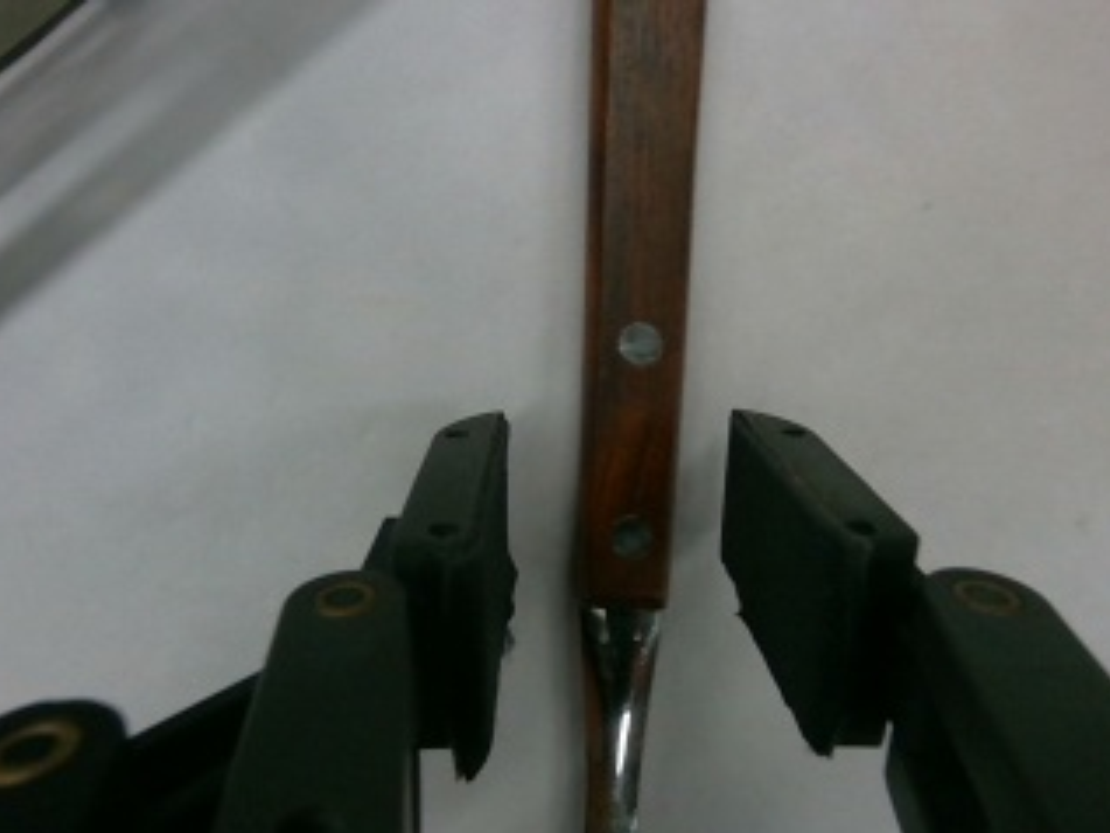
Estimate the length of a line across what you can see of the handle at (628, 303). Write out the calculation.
Real size ≈ 1.3 cm
Edges: (588, 302), (683, 305)
Size in pixels = sqrt((683 - 588)^2 + (305 - 302)^2) = 95 px
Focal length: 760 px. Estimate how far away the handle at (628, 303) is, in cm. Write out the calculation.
Distance from the camera = focal length * real size / size in pixels = 760 * 1.3 / 95 = 10.4 cm
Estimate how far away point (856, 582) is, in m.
0.069
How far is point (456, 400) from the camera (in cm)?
11.3
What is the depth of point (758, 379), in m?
0.117
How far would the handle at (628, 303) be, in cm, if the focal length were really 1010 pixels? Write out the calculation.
Distance from the camera = focal length * real size / size in pixels = 1010 * 1.3 / 95 = 13.8 cm
